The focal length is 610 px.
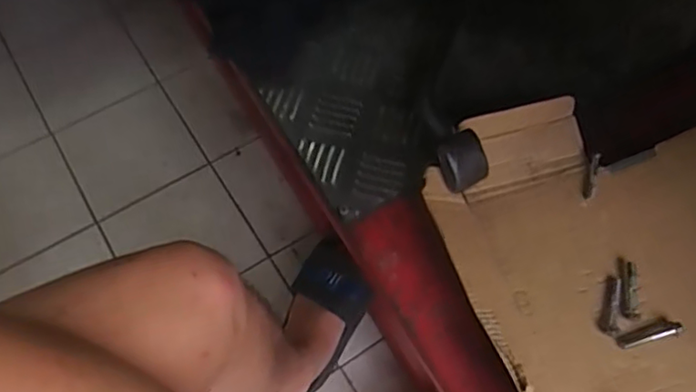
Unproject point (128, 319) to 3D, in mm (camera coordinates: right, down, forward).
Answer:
(-121, 68, 338)

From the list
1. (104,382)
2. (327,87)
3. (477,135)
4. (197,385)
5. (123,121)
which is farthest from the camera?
(123,121)

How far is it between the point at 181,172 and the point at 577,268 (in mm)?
704

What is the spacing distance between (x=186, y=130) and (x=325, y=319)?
1.397ft

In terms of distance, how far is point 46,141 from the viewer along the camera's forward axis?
99.8 cm

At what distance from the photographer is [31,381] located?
0.907 feet

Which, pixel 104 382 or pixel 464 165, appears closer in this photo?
pixel 104 382

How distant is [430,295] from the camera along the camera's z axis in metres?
0.414

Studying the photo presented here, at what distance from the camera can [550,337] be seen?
40.1 cm

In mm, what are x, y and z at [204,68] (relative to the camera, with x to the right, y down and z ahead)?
(-242, -215, 1030)

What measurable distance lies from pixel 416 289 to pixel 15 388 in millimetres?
246

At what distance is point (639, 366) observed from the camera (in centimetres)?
39.2

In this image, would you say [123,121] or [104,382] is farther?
[123,121]

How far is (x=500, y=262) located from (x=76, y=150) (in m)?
0.802

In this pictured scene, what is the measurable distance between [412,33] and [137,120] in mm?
647

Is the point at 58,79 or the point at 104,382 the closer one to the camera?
the point at 104,382

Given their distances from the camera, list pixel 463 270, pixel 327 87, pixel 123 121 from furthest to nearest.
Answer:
1. pixel 123 121
2. pixel 327 87
3. pixel 463 270

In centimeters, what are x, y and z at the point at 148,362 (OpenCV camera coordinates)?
(-11.1, 9.2, 33.8)

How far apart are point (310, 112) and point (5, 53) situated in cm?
84.6

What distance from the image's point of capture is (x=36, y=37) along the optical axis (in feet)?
3.586

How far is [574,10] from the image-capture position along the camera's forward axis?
51.6cm

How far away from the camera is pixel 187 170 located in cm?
98.0

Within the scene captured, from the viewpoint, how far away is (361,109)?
18.94 inches
